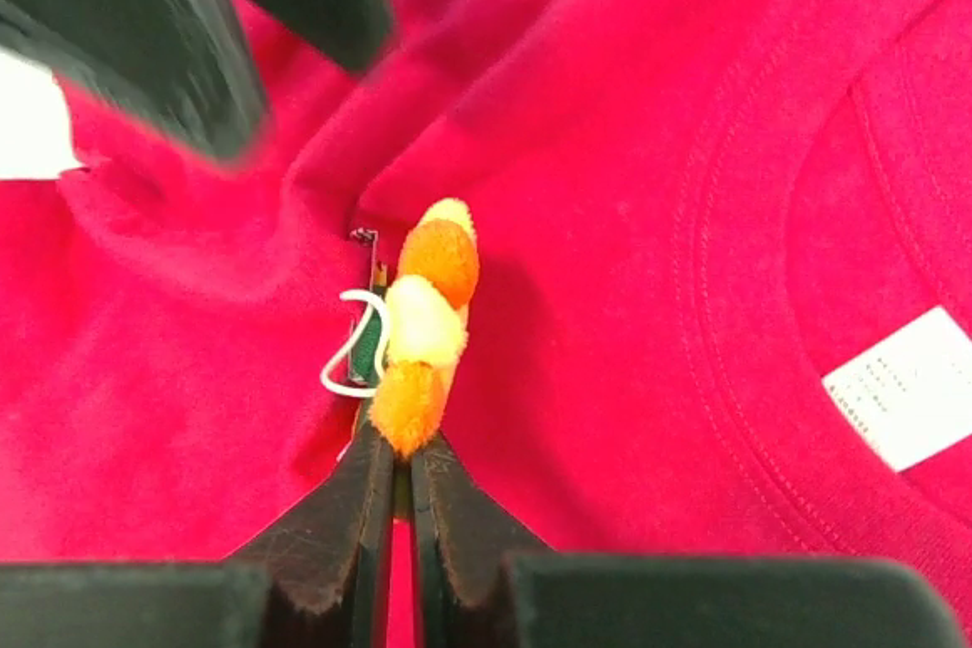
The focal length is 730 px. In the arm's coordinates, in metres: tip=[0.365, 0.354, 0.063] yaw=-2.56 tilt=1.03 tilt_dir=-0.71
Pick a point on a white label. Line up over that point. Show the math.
White label: at (919, 392)
Where the gripper would land: (476, 438)
Error right in the image ≈ 0.100 m
Error up in the image ≈ 0.010 m
Image right, in the arm's axes = (cos(yaw), sin(yaw)) = (cos(-2.56), sin(-2.56)) = (-0.836, -0.549)
Image up, in the arm's axes = (-sin(yaw), cos(yaw)) = (0.549, -0.836)
Move = error right * image right + error up * image up = 0.100 * (-0.836, -0.549) + 0.010 * (0.549, -0.836) = (-0.078, -0.063) m
New position = tip + move = (0.365, 0.354) + (-0.078, -0.063) = (0.287, 0.291) m
Distance to move = sqrt((-0.078)^2 + (-0.063)^2) = 0.100 m
Lined up before moving (within 0.02 m)? 0.100 >= 0.02, so no
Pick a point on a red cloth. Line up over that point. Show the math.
Red cloth: at (723, 128)
Where the gripper would land: (476, 438)
Error right in the image ≈ 0.064 m
Error up in the image ≈ 0.073 m
Image right, in the arm's axes = (cos(yaw), sin(yaw)) = (cos(-2.56), sin(-2.56)) = (-0.836, -0.549)
Image up, in the arm's axes = (-sin(yaw), cos(yaw)) = (0.549, -0.836)
Move = error right * image right + error up * image up = 0.064 * (-0.836, -0.549) + 0.073 * (0.549, -0.836) = (-0.013, -0.096) m
New position = tip + move = (0.365, 0.354) + (-0.013, -0.096) = (0.352, 0.258) m
Distance to move = sqrt((-0.013)^2 + (-0.096)^2) = 0.097 m
Lined up before moving (within 0.02 m)? 0.097 >= 0.02, so no
